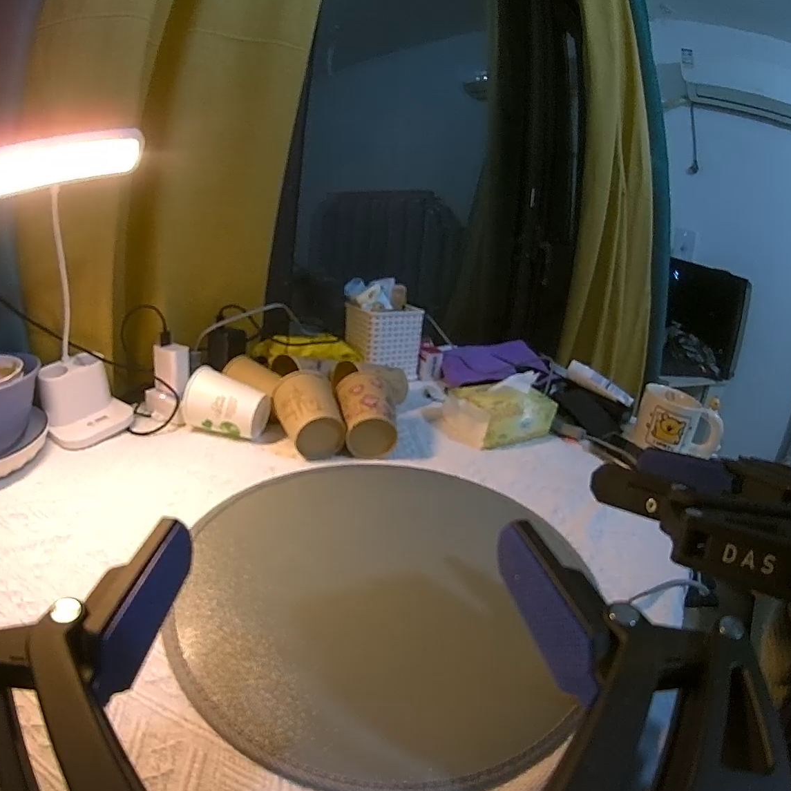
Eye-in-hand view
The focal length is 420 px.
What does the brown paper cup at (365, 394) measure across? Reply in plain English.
I'd say 52 mm.
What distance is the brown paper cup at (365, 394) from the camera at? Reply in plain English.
Approximately 451 mm.
